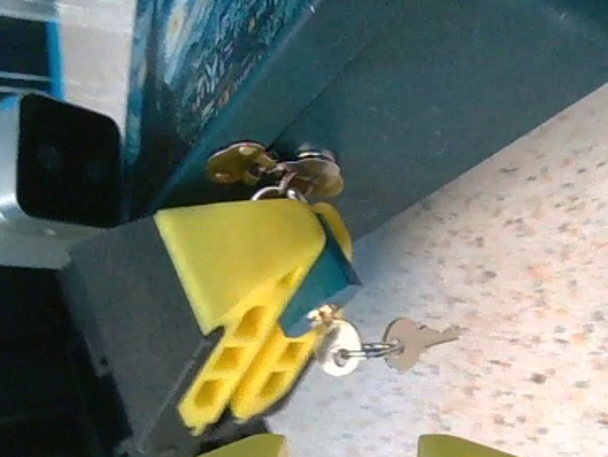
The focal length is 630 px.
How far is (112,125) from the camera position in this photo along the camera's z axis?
9.21 inches

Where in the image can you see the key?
(416, 343)

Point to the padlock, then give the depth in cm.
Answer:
(326, 286), 16.0 cm

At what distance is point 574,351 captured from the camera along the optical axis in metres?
0.182

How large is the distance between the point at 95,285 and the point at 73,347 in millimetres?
24

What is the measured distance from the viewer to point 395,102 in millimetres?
148

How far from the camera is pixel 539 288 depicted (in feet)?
0.629

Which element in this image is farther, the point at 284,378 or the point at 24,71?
the point at 24,71

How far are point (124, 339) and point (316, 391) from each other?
0.155 metres

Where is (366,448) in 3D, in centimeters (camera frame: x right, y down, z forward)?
(2.7, 9.3, 26.7)

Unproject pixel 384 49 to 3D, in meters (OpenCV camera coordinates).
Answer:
(0.017, -0.037, 0.130)

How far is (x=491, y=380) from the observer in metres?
0.209

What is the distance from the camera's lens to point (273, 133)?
0.156 m

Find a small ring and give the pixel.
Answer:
[376, 351]

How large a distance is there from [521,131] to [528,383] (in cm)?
8.3

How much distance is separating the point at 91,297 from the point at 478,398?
5.14 inches

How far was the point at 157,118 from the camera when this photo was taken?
0.202m

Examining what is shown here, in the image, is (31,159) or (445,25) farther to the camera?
(31,159)

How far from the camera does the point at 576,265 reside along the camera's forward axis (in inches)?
7.11

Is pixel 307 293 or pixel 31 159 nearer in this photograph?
pixel 307 293
